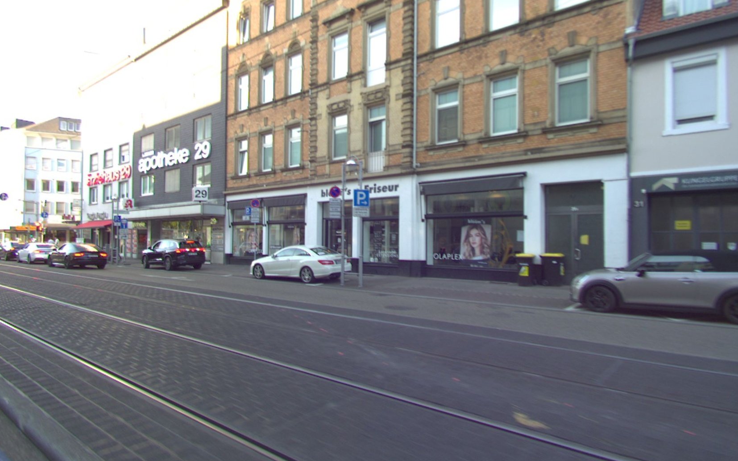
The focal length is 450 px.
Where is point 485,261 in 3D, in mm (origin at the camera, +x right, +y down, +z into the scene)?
(4379, 1138, 17211)

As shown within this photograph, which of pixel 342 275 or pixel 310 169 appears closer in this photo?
pixel 342 275

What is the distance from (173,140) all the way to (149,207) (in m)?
5.63

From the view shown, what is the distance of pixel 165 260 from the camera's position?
22.7m

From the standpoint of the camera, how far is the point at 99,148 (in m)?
39.6

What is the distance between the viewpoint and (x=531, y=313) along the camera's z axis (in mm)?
10645

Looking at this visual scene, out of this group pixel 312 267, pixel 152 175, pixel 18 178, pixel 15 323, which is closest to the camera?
pixel 15 323

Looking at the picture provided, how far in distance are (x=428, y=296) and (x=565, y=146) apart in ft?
21.9

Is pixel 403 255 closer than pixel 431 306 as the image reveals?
No

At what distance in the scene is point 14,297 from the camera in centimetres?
1073

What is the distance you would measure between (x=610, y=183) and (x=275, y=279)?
12186 mm

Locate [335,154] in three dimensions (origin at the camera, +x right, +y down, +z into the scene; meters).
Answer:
(-1.62, -3.56, 21.38)

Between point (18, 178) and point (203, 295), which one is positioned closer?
point (203, 295)

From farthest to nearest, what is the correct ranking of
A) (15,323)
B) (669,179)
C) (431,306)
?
1. (669,179)
2. (431,306)
3. (15,323)

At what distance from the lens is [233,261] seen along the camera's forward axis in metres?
26.1

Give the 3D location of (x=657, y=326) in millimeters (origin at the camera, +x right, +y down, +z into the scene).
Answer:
(5674, 1841, 9192)

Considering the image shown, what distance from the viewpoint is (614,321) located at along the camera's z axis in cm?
969

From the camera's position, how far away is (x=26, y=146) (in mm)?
60477

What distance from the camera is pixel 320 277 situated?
1630 centimetres

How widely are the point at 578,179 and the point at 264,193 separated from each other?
15993 mm

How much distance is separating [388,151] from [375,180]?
1.32 metres

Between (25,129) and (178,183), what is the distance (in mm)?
53147

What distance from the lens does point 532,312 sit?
35.5ft
